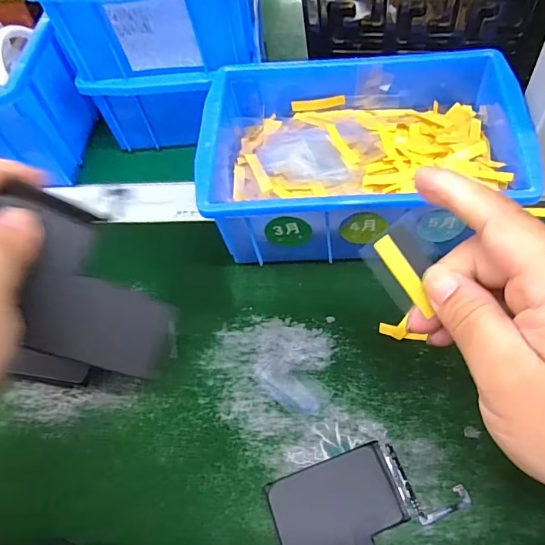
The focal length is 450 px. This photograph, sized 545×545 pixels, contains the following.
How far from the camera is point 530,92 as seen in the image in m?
0.276

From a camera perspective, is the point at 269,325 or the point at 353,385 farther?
the point at 269,325

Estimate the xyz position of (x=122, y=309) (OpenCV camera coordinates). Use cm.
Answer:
(-7.6, 2.1, 24.4)

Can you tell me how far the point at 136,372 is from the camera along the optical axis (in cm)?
24.3

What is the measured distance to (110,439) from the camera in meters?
0.254

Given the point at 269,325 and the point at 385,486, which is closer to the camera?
the point at 385,486

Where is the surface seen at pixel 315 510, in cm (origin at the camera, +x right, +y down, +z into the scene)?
(2.1, 11.9, 20.8)

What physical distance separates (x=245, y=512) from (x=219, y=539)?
0.017 meters

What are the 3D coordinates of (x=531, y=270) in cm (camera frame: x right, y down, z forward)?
(8.6, -0.1, 14.0)

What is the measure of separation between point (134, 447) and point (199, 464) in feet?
0.127

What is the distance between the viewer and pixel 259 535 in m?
0.212

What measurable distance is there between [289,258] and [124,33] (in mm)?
181

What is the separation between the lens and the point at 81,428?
263 millimetres

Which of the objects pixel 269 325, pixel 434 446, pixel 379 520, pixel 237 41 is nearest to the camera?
pixel 379 520

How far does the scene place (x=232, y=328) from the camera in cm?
28.7

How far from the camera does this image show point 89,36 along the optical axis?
0.330 meters

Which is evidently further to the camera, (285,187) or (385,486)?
(285,187)

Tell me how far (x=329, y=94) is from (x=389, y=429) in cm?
24.1

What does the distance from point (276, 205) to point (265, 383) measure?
0.103 metres

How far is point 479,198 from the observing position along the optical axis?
0.158 metres

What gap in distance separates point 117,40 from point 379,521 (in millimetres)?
338

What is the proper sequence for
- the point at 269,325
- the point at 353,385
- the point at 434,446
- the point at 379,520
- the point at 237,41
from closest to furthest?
1. the point at 379,520
2. the point at 434,446
3. the point at 353,385
4. the point at 269,325
5. the point at 237,41

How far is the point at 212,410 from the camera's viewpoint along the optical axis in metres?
0.255
